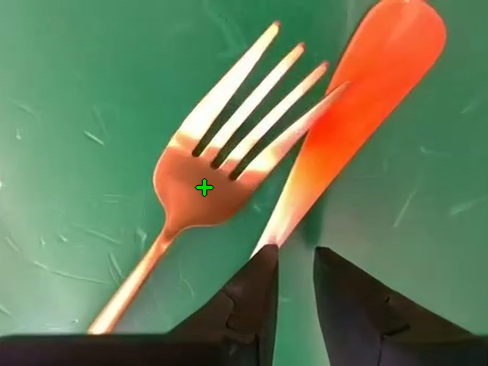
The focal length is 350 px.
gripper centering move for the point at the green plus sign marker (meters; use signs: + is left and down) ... [+0.03, -0.02]
